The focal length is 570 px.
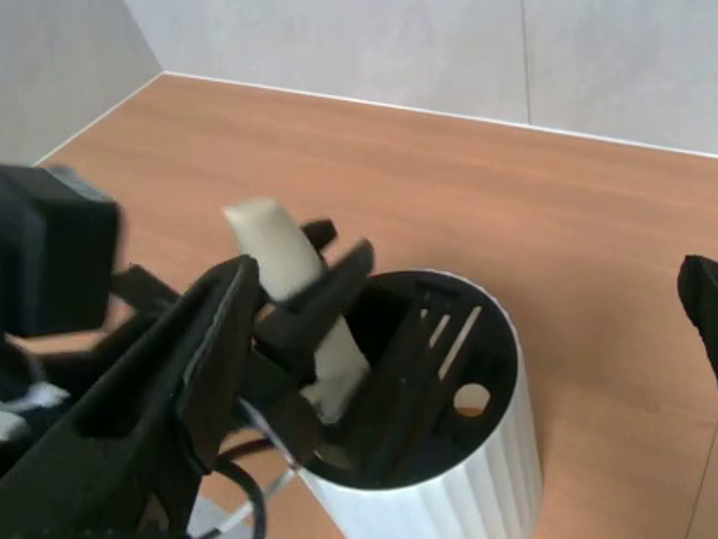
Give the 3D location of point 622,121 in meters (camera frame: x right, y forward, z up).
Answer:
(0.317, 0.643, 0.178)

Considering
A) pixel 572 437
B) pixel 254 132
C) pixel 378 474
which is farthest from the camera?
pixel 254 132

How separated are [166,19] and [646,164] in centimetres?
84.3

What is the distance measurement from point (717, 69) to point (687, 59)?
0.102 ft

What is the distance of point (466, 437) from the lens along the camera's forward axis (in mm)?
296

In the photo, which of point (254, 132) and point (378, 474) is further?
point (254, 132)

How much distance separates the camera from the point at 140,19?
1.080 m

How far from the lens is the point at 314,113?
93.3 cm

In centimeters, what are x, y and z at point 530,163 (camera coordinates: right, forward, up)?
(22.6, 71.5, 13.9)

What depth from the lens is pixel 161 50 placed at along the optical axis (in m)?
1.110

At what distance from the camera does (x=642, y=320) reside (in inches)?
20.67

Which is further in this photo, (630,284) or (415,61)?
(415,61)

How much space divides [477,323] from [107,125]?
0.979m

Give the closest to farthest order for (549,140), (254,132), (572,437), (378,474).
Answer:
1. (378,474)
2. (572,437)
3. (549,140)
4. (254,132)

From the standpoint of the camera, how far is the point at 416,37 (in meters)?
0.742

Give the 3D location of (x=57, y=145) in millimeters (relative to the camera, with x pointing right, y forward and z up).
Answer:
(-516, 1049, 213)

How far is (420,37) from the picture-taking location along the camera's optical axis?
2.422 ft

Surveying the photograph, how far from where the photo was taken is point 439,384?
32.2 centimetres

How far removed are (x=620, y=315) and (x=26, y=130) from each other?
977 mm

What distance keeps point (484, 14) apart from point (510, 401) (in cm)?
52.4

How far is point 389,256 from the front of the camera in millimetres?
697

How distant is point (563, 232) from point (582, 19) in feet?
0.769
